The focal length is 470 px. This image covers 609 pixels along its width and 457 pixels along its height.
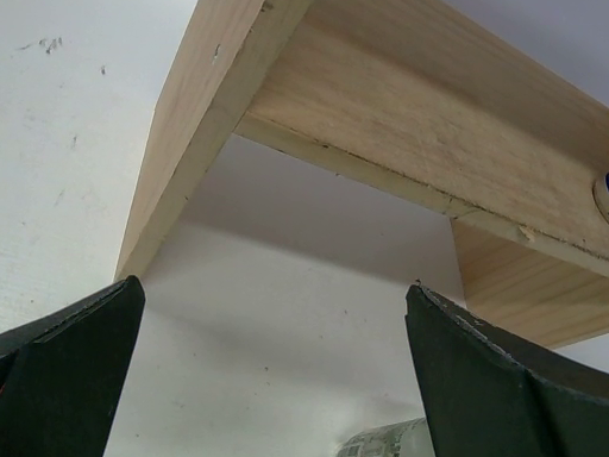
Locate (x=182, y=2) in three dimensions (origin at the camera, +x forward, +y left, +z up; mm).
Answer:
(534, 140, 260)

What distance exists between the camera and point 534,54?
58.8cm

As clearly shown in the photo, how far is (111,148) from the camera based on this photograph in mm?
399

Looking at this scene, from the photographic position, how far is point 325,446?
37.2 centimetres

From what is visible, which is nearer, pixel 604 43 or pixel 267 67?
pixel 267 67

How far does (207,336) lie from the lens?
1.195 ft

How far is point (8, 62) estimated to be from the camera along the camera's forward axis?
38.7 cm

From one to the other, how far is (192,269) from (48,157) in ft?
0.476

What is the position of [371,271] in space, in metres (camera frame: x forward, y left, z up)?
(0.488, -0.070, -0.045)

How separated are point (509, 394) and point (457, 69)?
0.280 meters

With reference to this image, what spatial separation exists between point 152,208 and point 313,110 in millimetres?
109

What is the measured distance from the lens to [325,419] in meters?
0.383

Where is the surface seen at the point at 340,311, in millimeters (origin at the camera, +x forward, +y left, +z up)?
(444, -34, -79)

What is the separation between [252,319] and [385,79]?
224mm

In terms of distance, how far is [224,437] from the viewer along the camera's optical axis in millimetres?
335

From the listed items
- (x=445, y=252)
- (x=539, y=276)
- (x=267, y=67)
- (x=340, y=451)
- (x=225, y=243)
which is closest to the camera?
(x=267, y=67)

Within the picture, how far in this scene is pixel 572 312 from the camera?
429mm

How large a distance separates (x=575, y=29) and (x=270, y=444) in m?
0.572

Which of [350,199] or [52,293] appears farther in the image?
[350,199]

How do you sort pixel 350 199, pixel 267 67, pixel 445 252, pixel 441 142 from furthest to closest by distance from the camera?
pixel 445 252, pixel 350 199, pixel 441 142, pixel 267 67

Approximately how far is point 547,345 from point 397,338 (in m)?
0.141

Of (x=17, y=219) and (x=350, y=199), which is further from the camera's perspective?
(x=350, y=199)

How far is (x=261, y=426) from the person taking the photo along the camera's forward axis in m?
0.353
